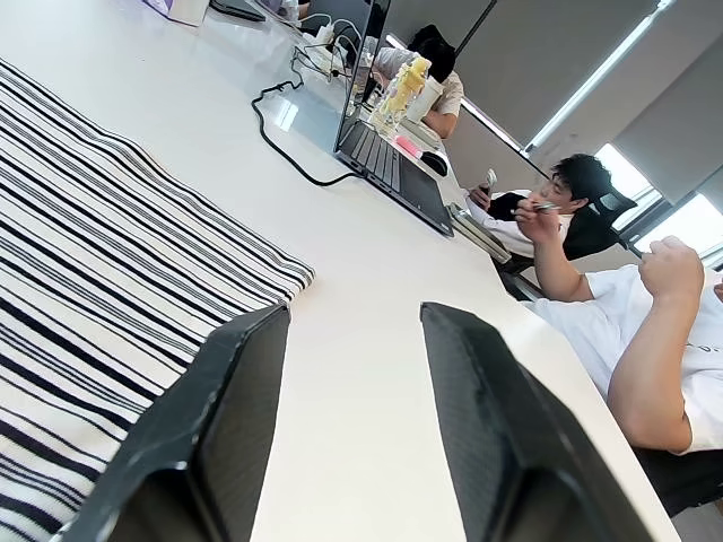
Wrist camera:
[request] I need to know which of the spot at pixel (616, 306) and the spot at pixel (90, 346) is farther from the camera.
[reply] the spot at pixel (616, 306)
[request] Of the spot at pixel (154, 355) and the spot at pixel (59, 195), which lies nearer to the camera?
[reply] the spot at pixel (154, 355)
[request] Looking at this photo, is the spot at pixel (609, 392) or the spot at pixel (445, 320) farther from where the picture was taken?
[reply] the spot at pixel (609, 392)
